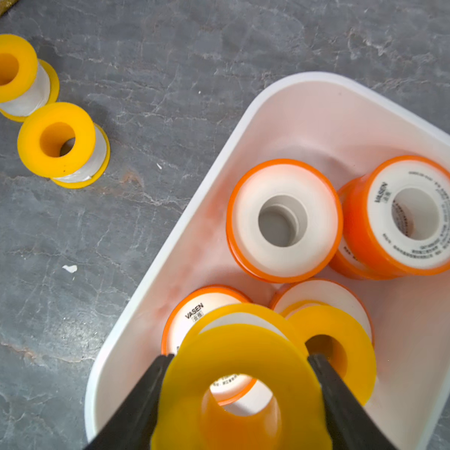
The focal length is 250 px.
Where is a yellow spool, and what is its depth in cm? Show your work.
Position in the image: (235, 347)
Endpoints: (164, 377), (315, 377)
Size in the image = 315 − 164 = 151 px
True size ≈ 4.6 cm
Depth = focal length × true size / size in the image = 250 × 4.6 / 151 = 7.6 cm
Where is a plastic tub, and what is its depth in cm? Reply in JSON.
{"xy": [318, 119], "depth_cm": 17.7}
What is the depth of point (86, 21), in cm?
23.4
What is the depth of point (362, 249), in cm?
15.7
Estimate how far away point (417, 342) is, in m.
0.151
